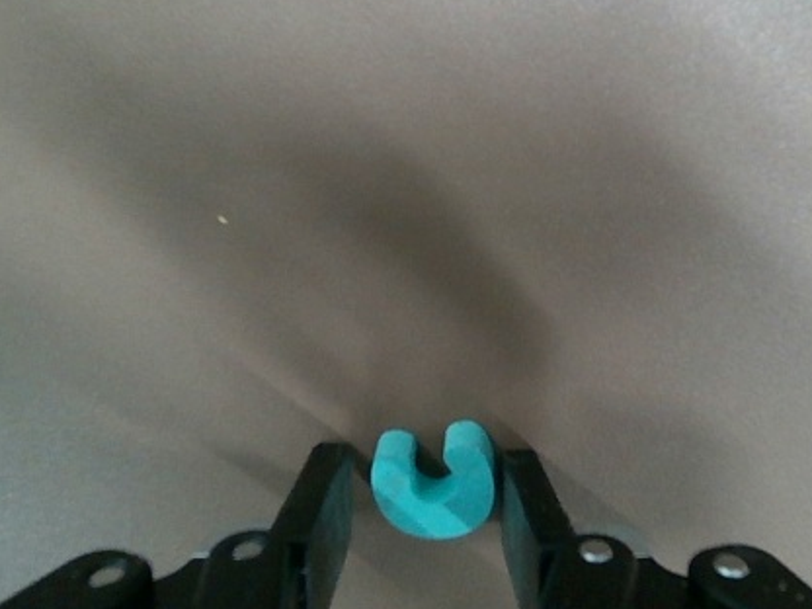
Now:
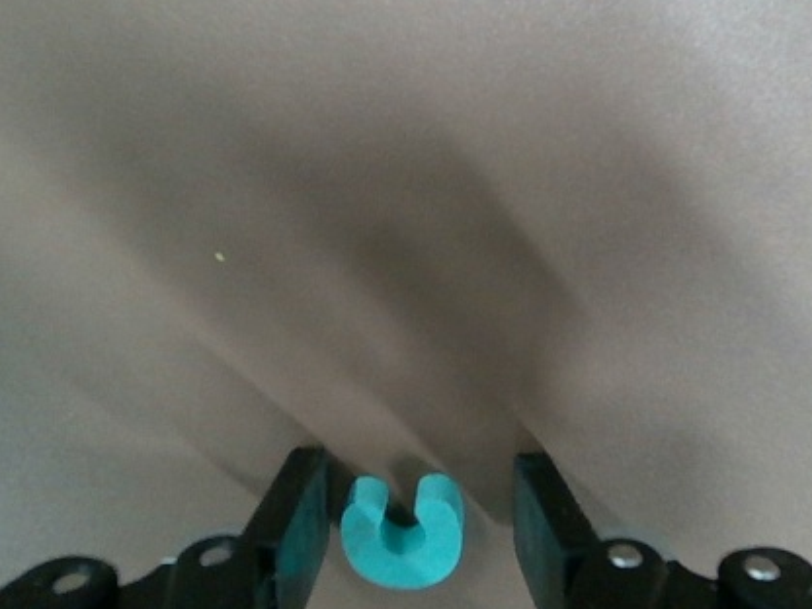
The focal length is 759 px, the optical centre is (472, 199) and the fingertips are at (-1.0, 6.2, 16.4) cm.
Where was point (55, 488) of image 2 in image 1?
[88, 475]
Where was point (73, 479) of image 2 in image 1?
[103, 466]
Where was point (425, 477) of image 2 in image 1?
[453, 424]
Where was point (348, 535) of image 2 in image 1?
[379, 488]
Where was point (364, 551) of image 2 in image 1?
[396, 502]
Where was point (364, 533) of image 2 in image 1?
[395, 485]
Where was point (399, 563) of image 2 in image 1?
[432, 512]
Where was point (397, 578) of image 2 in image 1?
[431, 528]
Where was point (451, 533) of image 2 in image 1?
[483, 478]
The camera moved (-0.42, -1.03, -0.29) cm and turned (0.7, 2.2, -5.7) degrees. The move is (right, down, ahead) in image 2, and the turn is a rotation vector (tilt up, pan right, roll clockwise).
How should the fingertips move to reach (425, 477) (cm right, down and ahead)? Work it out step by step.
Match in image 1: (453, 424)
Lens distortion: small
Without the rotation = (453, 424) rotated by (-0.7, -2.2, 5.7) degrees = (401, 430)
Disparity in y = 430 − 477 = -47 px
Pixels from centre = 430 − 199 = 231 px
Depth = (focal length × move down − pixels from centre × move ahead) / disparity = (759 × (-1.03) − 231 × (-0.29)) / (-47) = (-781.77 − (-66.99)) / (-47) = -714.78 / (-47) = 15.2 cm
Right of the camera = (x − centre x) × depth / focal length = (425 − 472) × 15.2 / 759 = -0.9 cm
Down from the camera = (y − centre y) × depth / focal length = (477 − 199) × 15.2 / 759 = 5.6 cm
Offset = (right, down, depth) − fingertips = (-0.9, 5.6, 15.2) − (-1.0, 6.2, 16.4) = (0.1, -0.6, -1.2) cm
Between the fingers? yes
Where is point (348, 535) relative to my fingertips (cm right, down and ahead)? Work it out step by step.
Match in image 1: (379, 488)
Lens distortion: small
Without the rotation = (379, 488) rotated by (-0.7, -2.2, 5.7) degrees = (320, 488)
Disparity in y = 488 − 535 = -47 px
Pixels from centre = 488 − 199 = 289 px
Depth = (focal length × move down − pixels from centre × move ahead) / disparity = (759 × (-1.03) − 289 × (-0.29)) / (-47) = (-781.77 − (-83.81)) / (-47) = -697.96 / (-47) = 14.9 cm
Right of the camera = (x − centre x) × depth / focal length = (348 − 472) × 14.9 / 759 = -2.4 cm
Down from the camera = (y − centre y) × depth / focal length = (535 − 199) × 14.9 / 759 = 6.6 cm
Offset = (right, down, depth) − fingertips = (-2.4, 6.6, 14.9) − (-1.0, 6.2, 16.4) = (-1.4, 0.4, -1.5) cm
Between the fingers? yes
